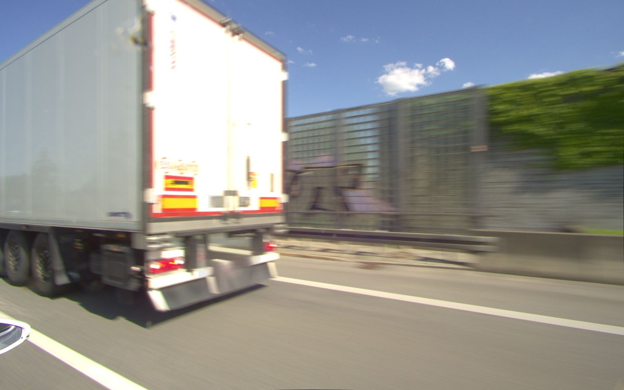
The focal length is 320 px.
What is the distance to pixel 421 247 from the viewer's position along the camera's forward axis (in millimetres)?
7664

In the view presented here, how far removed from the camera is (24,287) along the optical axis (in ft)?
18.4

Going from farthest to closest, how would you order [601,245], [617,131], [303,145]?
[303,145], [617,131], [601,245]

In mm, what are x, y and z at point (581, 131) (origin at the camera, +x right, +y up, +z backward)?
(6330, 1576, -7513)

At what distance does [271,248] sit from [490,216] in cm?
607

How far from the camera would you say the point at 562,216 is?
7836 millimetres

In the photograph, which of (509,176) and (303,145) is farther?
(303,145)

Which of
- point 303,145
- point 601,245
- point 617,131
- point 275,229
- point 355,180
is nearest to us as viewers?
point 275,229

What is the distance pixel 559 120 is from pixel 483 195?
7.94 feet

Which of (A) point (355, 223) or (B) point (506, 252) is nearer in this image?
(B) point (506, 252)

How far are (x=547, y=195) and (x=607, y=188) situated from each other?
1.13 metres

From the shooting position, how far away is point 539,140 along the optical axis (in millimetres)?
7966

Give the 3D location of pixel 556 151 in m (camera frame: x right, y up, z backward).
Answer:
(6.01, 1.16, -7.86)

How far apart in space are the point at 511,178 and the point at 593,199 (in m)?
1.72

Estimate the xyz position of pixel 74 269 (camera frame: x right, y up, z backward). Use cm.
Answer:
(-357, -100, -479)

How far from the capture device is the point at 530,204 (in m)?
8.14

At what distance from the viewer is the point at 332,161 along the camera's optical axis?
1042cm

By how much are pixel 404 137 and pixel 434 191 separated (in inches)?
66.7

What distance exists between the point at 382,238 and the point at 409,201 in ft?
5.72

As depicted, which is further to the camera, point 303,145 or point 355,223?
point 303,145

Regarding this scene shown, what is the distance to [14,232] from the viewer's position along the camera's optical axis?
594 centimetres

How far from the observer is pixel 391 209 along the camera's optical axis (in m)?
9.44

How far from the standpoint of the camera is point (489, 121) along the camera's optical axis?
8.57m
